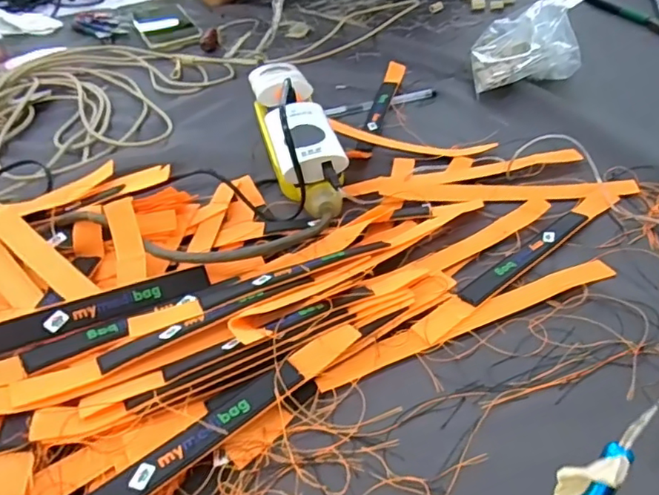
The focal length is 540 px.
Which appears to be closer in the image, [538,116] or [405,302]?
[405,302]

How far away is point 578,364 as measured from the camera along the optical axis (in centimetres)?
31.7

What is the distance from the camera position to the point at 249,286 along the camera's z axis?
0.38 meters

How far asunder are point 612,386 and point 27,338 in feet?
1.15

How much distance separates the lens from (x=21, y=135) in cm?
66.2

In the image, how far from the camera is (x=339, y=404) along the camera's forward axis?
32.7 cm

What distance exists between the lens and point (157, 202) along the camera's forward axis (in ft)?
1.55

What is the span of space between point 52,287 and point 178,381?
13.8cm

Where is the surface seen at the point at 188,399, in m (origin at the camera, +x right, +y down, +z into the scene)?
(-0.077, 0.086, 0.321)

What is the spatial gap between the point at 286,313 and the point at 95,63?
583mm

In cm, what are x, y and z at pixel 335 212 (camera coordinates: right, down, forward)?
(0.7, -2.9, 46.1)

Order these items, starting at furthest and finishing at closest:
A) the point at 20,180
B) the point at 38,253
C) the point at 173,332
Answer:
1. the point at 20,180
2. the point at 38,253
3. the point at 173,332

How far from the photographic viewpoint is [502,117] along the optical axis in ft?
1.84

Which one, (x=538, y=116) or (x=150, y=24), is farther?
(x=150, y=24)

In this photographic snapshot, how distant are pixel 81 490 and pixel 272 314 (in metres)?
0.14

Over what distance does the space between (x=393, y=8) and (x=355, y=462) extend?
0.72 metres

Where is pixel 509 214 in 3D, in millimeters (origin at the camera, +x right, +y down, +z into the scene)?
(149, -28, 431)

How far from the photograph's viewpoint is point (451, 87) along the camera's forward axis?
623mm

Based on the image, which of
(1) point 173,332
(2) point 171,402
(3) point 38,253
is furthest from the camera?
(3) point 38,253

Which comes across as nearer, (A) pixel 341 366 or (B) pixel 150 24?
(A) pixel 341 366

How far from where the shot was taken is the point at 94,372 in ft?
1.11

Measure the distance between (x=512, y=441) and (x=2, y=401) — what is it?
0.28 metres

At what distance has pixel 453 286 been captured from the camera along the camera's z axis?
0.38 m
